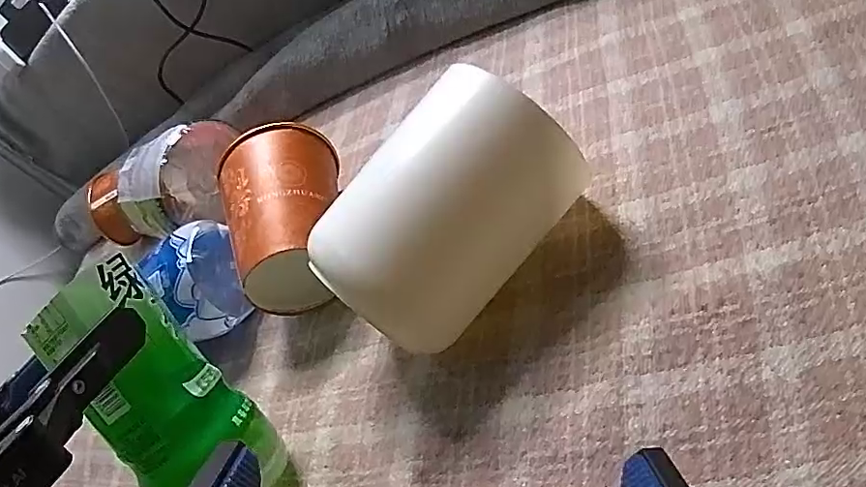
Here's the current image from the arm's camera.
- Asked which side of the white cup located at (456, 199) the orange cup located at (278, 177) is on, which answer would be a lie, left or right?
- Right.
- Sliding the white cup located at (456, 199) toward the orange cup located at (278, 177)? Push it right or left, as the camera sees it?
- Left.
